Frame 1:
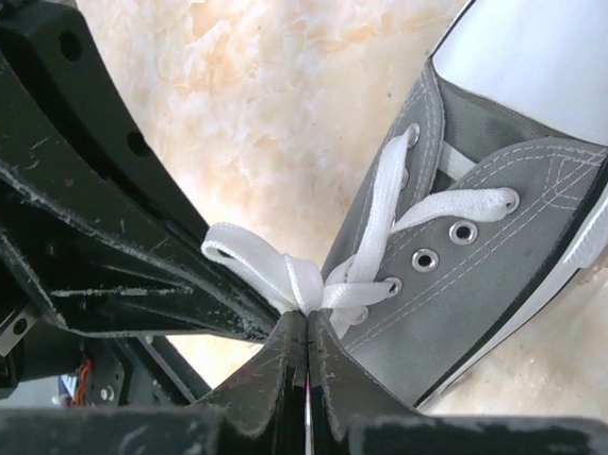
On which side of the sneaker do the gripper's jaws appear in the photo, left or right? Left.
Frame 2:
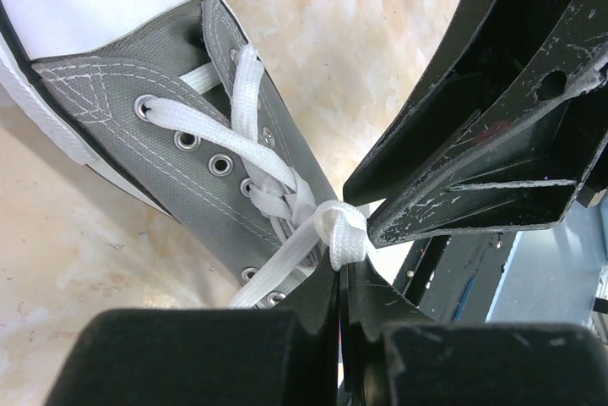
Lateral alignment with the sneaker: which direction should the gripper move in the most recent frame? Left.
